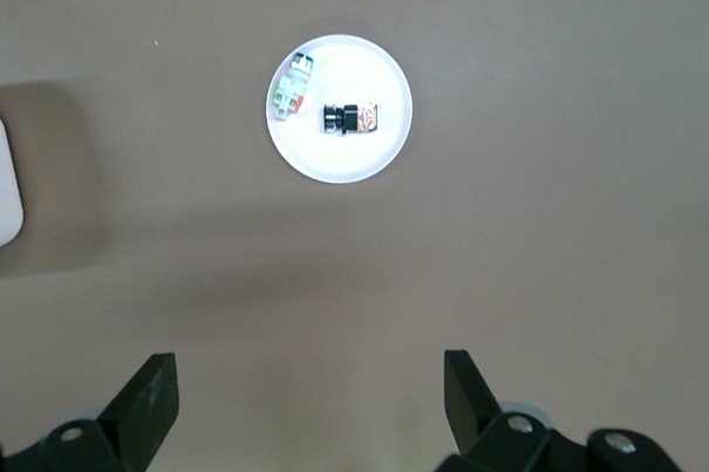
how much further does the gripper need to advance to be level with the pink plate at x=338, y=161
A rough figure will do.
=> 44 centimetres
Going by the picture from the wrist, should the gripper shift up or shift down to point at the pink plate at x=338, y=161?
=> Up
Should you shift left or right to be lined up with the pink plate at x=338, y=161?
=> Right
